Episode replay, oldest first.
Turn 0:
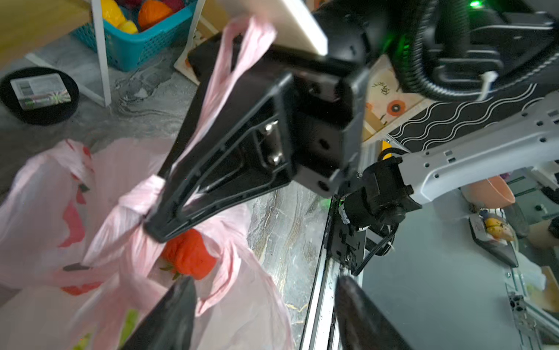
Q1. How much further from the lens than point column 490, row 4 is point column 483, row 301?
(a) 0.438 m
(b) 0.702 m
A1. (a) 0.438 m

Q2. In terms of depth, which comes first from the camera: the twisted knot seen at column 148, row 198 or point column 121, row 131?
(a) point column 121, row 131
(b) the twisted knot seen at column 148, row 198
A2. (b) the twisted knot seen at column 148, row 198

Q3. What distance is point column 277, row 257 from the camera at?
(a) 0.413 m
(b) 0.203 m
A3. (a) 0.413 m

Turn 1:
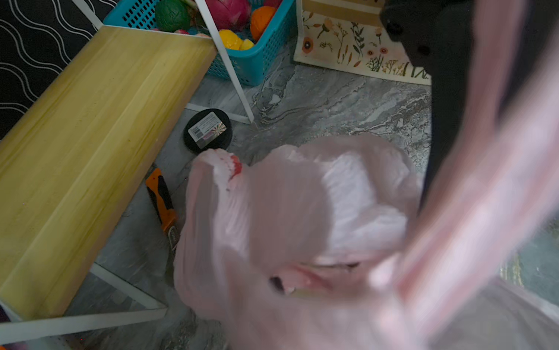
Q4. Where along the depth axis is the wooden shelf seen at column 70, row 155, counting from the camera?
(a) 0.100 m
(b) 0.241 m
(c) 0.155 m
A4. (b) 0.241 m

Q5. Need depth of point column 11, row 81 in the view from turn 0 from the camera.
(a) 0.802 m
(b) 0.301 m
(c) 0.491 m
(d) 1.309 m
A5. (b) 0.301 m

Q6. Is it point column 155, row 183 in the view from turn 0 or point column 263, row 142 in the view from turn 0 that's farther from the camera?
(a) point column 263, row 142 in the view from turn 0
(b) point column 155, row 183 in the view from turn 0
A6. (a) point column 263, row 142 in the view from turn 0

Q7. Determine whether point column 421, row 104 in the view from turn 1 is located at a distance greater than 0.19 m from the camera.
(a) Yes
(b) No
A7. (a) Yes

